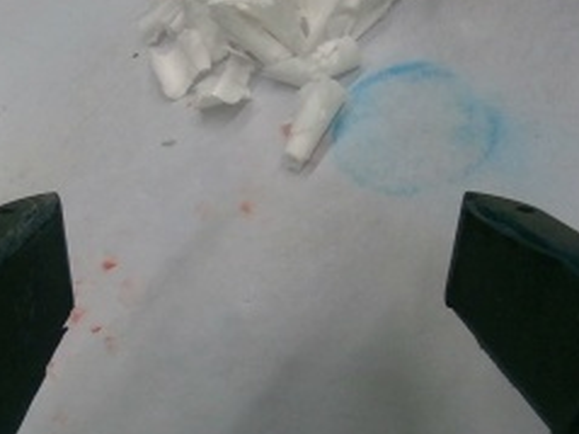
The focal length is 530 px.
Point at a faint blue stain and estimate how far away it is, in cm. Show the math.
Pixel: (415, 127)
Opposite edges: (332, 154), (486, 103)
Apparent size = sqrt((486 - 332)^2 + (154 - 103)^2) = 162 px
Physical size ≈ 4.4 cm
Distance = focal length * physical size / apparent size = 530 * 4.4 / 162 = 14.4 cm
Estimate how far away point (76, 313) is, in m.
0.15
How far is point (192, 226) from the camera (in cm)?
15.8
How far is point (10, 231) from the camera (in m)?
0.09
